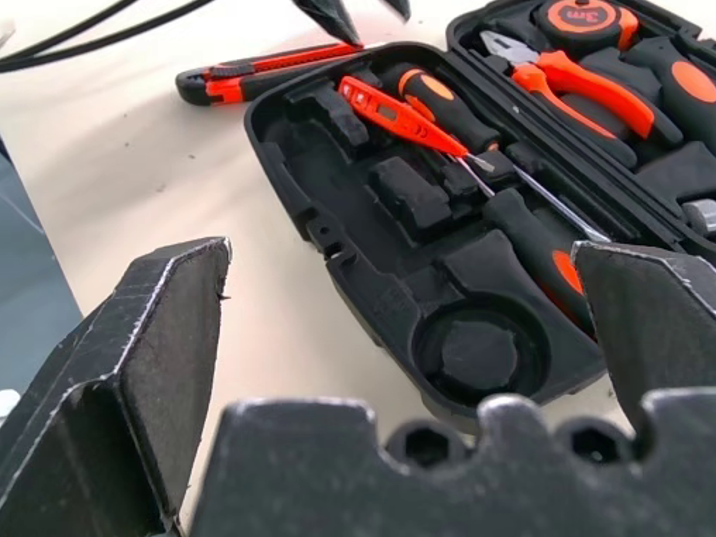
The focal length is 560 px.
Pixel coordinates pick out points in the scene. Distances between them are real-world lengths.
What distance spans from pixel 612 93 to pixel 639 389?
0.929 ft

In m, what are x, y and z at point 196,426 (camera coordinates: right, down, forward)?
(-0.022, 0.022, 0.080)

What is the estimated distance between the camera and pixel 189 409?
0.254 ft

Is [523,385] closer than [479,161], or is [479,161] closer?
[523,385]

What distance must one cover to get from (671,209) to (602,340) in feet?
0.686

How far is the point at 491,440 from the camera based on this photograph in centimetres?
4.9

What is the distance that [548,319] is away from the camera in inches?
9.36

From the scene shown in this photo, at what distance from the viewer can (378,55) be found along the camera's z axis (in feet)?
1.170

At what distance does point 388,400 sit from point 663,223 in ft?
0.500

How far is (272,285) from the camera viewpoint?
0.944ft

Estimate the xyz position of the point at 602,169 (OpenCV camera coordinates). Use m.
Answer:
(0.125, -0.051, 0.283)

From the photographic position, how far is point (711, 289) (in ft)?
0.222

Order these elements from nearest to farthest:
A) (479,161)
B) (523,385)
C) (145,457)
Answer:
1. (145,457)
2. (523,385)
3. (479,161)

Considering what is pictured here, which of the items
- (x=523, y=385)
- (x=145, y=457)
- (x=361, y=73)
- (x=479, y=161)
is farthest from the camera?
(x=361, y=73)

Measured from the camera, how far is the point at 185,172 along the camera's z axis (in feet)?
1.131

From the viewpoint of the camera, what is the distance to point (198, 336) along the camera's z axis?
8.3cm

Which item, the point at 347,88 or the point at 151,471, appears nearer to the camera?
the point at 151,471

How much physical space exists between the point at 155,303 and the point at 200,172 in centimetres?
29.2

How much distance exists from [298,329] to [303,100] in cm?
14.8

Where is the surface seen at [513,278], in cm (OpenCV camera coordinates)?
(7.0, 0.4, 25.2)

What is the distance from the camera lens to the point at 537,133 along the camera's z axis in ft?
0.983

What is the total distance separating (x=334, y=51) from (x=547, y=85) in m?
0.149
